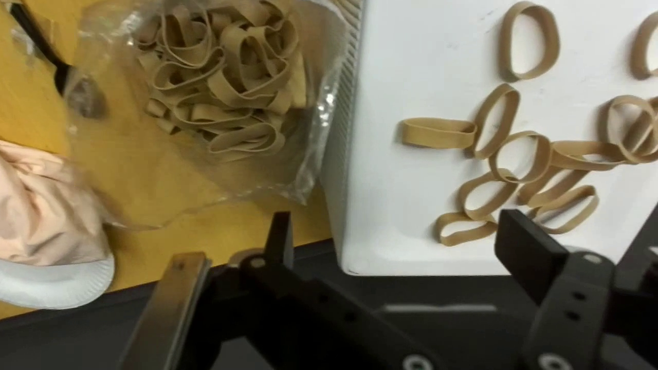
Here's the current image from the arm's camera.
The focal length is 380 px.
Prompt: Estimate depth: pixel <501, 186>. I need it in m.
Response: 0.312 m

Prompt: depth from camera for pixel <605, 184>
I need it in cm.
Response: 31.5 cm

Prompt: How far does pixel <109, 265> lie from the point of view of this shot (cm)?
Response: 52.7 cm

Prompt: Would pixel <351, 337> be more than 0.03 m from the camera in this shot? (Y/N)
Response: Y

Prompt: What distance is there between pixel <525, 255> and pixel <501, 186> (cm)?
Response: 18.3 cm

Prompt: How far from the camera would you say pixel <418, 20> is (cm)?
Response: 23.8 cm

